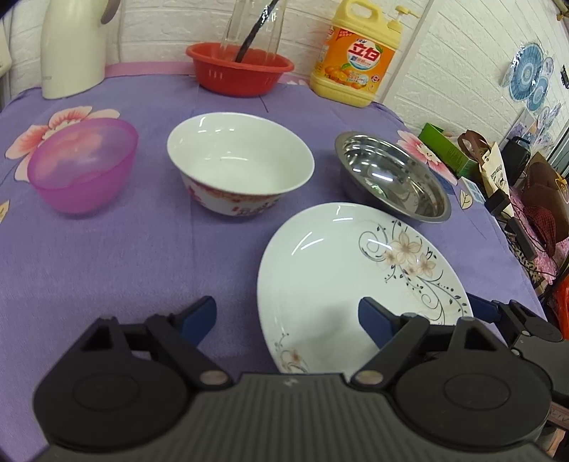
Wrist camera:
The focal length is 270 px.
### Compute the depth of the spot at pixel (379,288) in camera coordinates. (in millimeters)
around 202 mm

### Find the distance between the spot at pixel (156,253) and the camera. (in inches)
around 6.5 in

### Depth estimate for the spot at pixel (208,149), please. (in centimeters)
around 21.4 cm

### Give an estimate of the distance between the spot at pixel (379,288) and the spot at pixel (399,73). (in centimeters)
around 64.0 cm

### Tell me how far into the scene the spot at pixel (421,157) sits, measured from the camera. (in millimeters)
around 438 mm

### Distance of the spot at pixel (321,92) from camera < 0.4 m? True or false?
false

